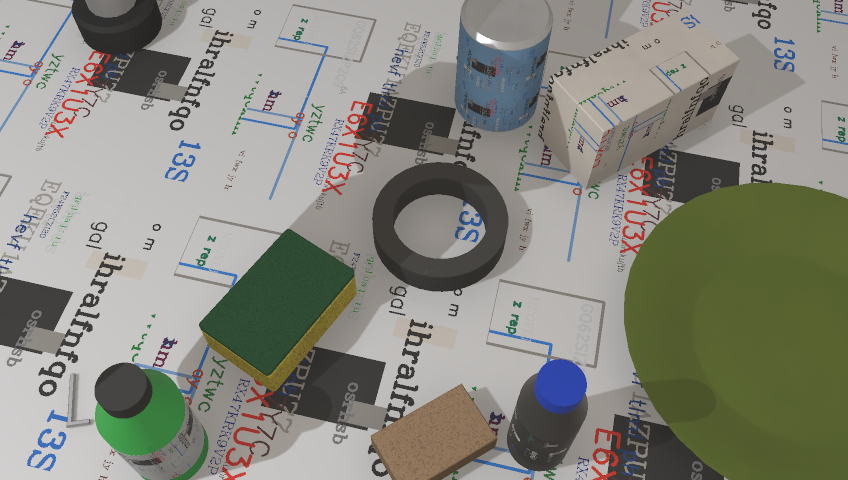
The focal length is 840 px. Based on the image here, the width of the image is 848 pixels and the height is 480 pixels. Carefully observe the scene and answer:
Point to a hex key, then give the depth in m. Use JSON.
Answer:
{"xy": [71, 406], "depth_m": 0.607}

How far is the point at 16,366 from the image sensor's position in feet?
2.055

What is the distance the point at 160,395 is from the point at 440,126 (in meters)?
0.353

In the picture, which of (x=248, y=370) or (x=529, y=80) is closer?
(x=248, y=370)

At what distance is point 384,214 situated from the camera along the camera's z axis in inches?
26.43

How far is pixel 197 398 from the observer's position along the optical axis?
0.616 meters

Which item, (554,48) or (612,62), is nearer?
(612,62)

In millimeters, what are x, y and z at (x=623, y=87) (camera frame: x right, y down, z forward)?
(159, -121, 670)

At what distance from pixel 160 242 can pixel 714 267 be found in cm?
44.5

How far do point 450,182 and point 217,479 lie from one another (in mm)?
291

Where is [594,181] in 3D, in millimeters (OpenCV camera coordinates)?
(144, -49, 712)

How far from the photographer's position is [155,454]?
526 millimetres

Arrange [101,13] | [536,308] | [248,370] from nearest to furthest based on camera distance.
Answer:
[248,370]
[536,308]
[101,13]

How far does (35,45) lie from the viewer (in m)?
0.790

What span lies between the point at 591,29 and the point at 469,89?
17.7cm

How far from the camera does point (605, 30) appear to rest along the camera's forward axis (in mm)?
811

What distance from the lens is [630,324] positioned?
2.053 ft

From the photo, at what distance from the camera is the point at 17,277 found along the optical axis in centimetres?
66.4
